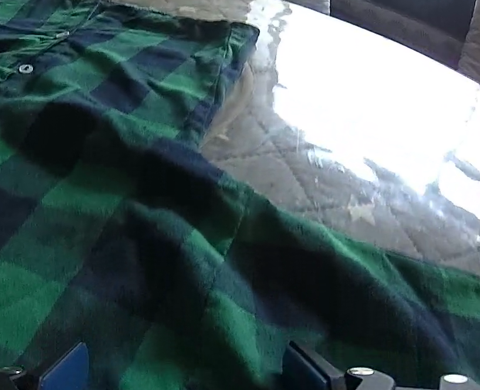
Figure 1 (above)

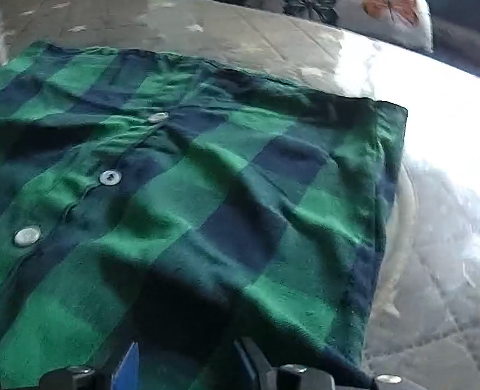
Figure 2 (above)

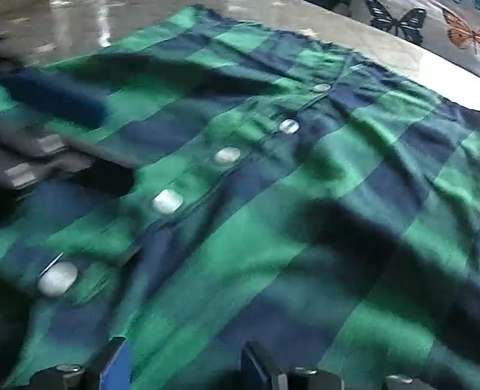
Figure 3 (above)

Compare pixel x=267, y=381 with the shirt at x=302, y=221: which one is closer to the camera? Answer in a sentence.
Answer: It's pixel x=267, y=381.
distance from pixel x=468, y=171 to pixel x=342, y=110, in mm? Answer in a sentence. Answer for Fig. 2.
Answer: They're about 109 mm apart.
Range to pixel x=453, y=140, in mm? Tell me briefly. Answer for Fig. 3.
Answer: About 340 mm from the camera.
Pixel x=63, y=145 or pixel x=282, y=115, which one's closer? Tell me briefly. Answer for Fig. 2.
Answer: Pixel x=63, y=145, by the look of it.
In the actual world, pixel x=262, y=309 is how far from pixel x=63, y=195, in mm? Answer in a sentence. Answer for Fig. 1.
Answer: My estimate is 122 mm.
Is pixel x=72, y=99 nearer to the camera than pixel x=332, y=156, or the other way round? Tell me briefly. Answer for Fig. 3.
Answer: Pixel x=72, y=99, it seems.
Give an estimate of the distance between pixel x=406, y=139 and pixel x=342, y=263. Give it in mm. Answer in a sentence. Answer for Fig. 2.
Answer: It comes to 156 mm.
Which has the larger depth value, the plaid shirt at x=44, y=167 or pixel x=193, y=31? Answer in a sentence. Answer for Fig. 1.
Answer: Pixel x=193, y=31 sits farther back.
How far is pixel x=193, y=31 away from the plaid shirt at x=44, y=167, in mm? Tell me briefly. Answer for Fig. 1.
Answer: 248 mm
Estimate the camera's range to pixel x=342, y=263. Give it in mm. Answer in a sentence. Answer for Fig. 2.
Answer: I'd say 217 mm.
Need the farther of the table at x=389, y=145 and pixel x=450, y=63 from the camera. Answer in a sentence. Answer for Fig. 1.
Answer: Pixel x=450, y=63 is the farther one.
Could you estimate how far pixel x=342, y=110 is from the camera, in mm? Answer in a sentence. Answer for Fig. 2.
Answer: I'd estimate 329 mm.
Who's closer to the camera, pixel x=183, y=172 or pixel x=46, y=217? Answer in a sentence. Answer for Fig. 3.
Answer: Pretty sure it's pixel x=46, y=217.
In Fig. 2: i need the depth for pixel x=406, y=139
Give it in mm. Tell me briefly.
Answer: About 325 mm from the camera.
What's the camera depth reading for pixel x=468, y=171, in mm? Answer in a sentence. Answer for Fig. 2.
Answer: It's about 303 mm away.
